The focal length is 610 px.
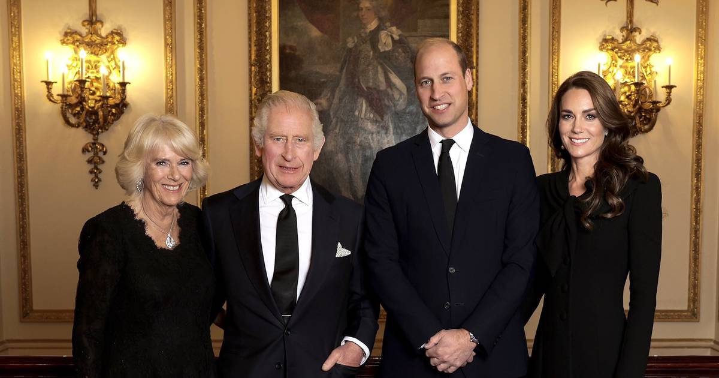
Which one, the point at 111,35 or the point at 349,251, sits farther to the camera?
the point at 111,35

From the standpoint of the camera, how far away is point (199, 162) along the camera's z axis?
8.08 feet

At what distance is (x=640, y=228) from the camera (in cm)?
225

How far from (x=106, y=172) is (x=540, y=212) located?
162 inches

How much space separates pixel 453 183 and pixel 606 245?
61 cm

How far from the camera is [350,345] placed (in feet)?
7.67

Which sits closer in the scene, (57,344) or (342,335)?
(342,335)

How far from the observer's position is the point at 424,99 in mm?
2443

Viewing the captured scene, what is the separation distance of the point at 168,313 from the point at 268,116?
816 millimetres

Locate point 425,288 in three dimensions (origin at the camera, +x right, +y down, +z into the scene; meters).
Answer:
(0.25, 0.38, 2.34)

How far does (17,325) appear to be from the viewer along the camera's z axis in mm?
5367

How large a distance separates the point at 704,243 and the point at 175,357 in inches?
195

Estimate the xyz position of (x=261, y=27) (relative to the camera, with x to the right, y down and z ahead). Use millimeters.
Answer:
(-857, -1413, 5371)

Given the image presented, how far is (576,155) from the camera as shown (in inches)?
96.7

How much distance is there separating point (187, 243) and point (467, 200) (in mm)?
1099

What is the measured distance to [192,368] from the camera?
7.41 ft

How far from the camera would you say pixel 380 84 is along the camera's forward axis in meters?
5.41

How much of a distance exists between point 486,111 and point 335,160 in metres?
1.41

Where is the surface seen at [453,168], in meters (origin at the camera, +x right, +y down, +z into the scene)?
(0.38, -0.08, 2.44)

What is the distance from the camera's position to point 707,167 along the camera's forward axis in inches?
214
